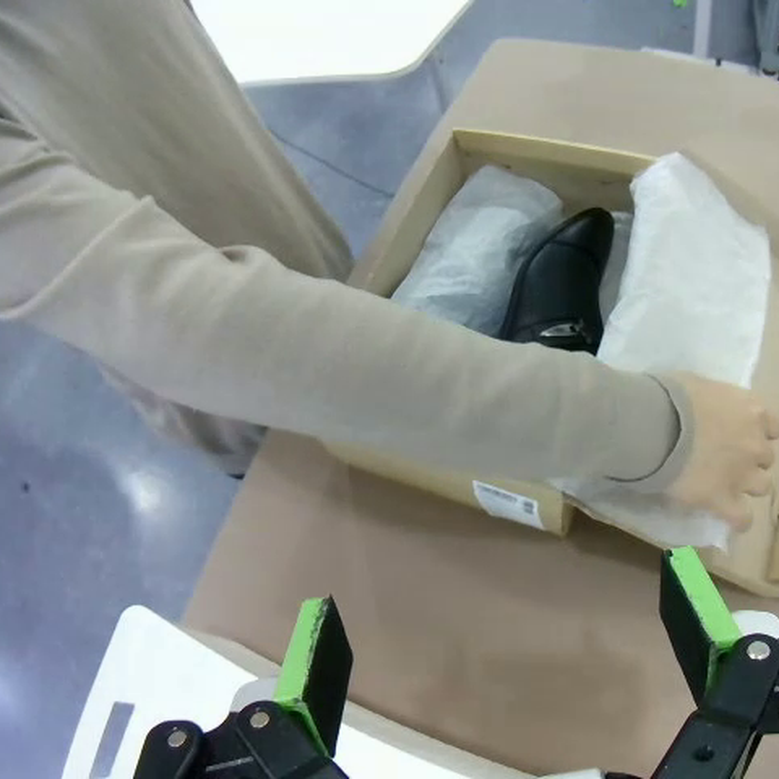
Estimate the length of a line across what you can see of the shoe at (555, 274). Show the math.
True span ≈ 6.6 cm
Endpoints: (520, 269), (600, 281)
Span in the image = √((600 − 520)² + (281 − 269)²) = 81 px
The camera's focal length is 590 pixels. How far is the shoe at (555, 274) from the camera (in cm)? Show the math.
Depth = focal length × true span / span in the image = 590 × 6.6 / 81 = 48.1 cm
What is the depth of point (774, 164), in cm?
62.2
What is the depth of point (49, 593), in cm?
144.0
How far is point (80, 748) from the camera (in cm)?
31.7
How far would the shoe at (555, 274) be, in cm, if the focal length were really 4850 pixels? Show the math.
Depth = focal length × true span / span in the image = 4850 × 6.6 / 81 = 395.2 cm
